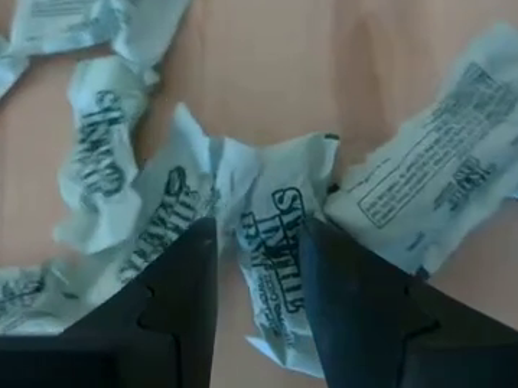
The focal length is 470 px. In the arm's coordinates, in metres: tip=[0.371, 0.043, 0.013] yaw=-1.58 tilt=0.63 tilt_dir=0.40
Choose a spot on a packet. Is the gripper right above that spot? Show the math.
Packet: pixel (517, 108)
Going straight down, the gripper lands at: (261, 238)
Offset right in the picture ≈ 0.056 m
Offset up in the picture ≈ 0.025 m
Picture right, in the arm's axes = (cos(yaw), sin(yaw)) = (cos(-1.58), sin(-1.58)) = (-0.009, -1.000)
Picture up, in the arm's axes = (-sin(yaw), cos(yaw)) = (1.000, -0.009)
Move = offset right * picture right + offset up * picture up = 0.056 * (-0.009, -1.000) + 0.025 * (1.000, -0.009) = (0.024, -0.056) m
New position = tip + move = (0.371, 0.043) + (0.024, -0.056) = (0.395, -0.013) m
Distance to move = sqrt(0.024^2 + (-0.056)^2) = 0.061 m
Lined up (within 0.02 m)? 0.061 >= 0.02, so no
